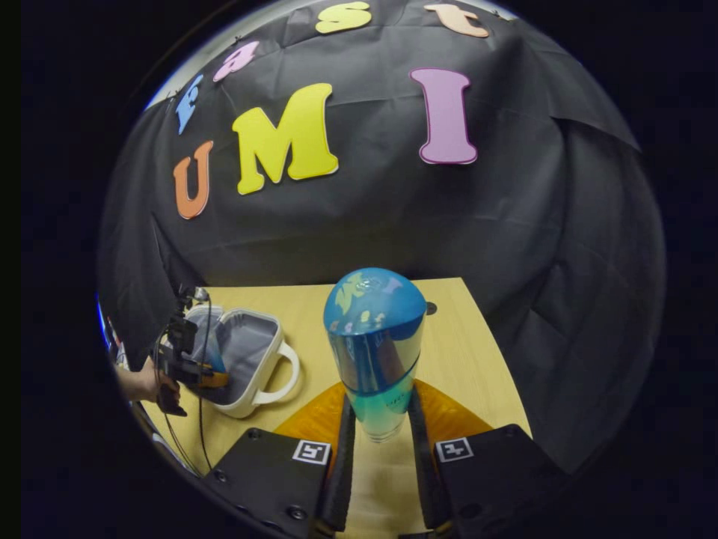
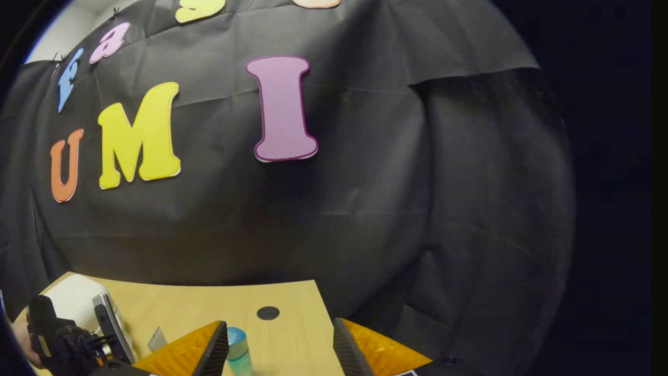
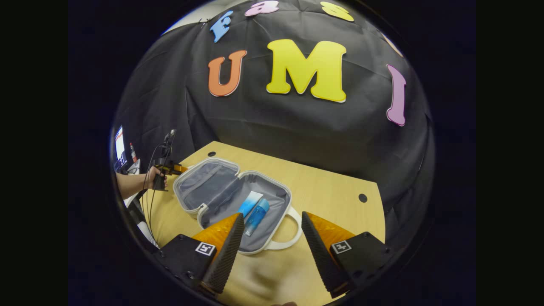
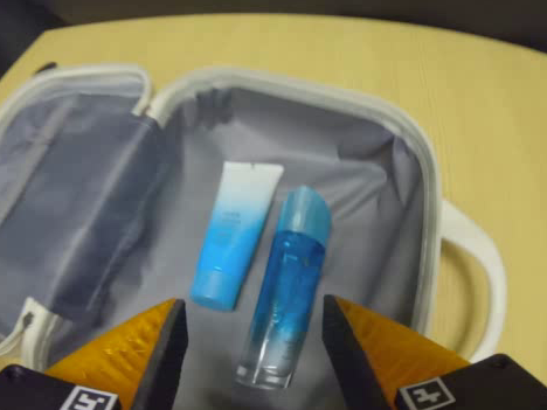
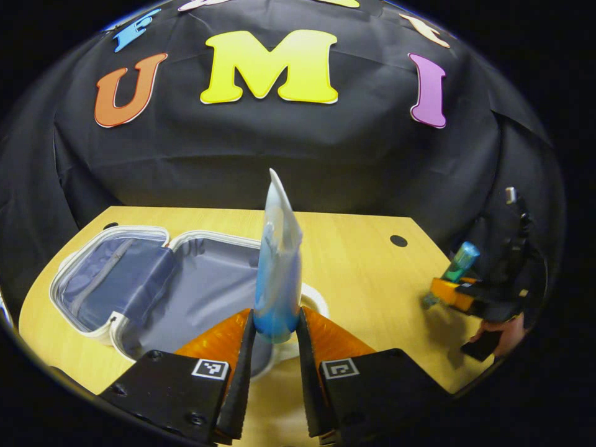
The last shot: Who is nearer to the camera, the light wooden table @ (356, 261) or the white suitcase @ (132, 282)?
the white suitcase

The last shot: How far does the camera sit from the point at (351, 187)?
547 millimeters

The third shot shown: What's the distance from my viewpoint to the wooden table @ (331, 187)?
531 millimeters

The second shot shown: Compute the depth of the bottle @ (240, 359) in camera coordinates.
229 millimeters

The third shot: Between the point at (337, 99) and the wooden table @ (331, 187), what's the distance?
437 millimeters

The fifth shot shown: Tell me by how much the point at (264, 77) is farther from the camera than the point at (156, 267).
110 millimeters

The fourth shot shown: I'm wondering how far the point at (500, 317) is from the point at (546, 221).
136 millimeters

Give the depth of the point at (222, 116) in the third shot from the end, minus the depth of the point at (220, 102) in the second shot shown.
290 millimeters

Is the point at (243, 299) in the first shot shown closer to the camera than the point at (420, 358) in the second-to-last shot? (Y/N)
N

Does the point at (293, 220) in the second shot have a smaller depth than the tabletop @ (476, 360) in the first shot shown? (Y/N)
N

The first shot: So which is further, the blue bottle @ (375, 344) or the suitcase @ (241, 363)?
the suitcase

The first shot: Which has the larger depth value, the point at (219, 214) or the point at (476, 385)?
the point at (219, 214)

